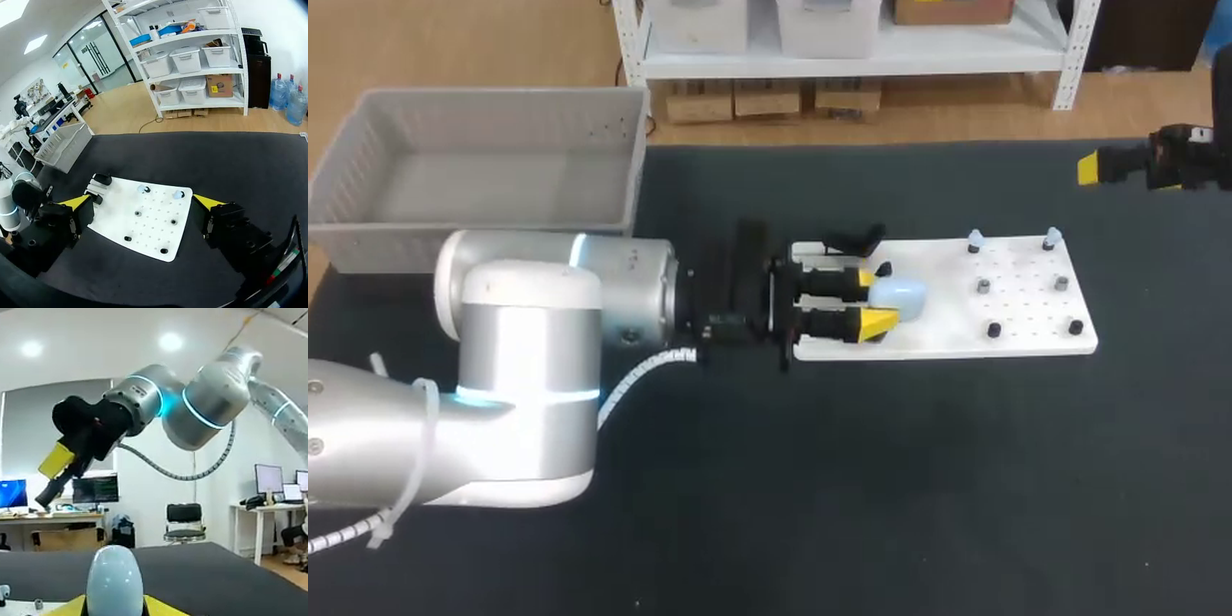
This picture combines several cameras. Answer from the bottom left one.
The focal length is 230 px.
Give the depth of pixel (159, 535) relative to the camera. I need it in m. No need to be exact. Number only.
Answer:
2.72
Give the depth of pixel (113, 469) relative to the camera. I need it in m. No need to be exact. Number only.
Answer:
2.79
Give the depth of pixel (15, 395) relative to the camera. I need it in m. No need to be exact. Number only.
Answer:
2.80
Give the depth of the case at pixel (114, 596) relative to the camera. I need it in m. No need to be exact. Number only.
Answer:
0.08
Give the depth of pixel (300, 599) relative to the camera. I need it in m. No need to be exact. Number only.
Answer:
0.25
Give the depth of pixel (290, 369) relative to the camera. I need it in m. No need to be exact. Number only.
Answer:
2.57
